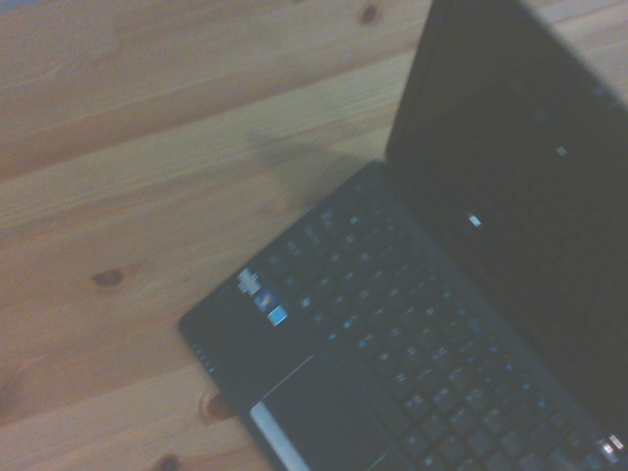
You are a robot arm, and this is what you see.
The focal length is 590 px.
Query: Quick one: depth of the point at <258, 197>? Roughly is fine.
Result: roughly 489 mm
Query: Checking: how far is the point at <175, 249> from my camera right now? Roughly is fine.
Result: roughly 480 mm
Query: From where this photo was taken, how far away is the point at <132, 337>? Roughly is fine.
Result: roughly 462 mm
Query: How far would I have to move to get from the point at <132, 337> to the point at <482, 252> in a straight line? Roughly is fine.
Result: roughly 272 mm
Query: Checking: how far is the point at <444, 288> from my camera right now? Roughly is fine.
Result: roughly 446 mm
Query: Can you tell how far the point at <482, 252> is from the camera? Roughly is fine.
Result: roughly 435 mm
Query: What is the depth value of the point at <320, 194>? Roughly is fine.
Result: roughly 486 mm
